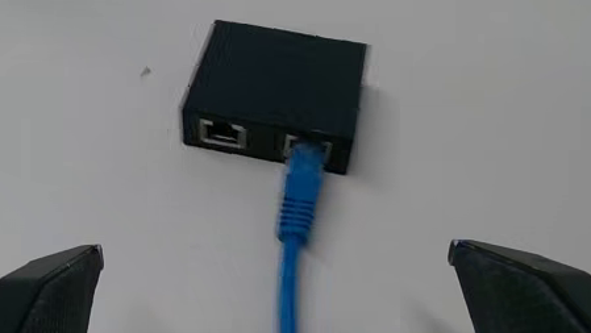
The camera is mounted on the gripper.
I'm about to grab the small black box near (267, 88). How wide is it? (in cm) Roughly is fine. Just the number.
5
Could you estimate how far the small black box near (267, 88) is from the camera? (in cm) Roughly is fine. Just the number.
16
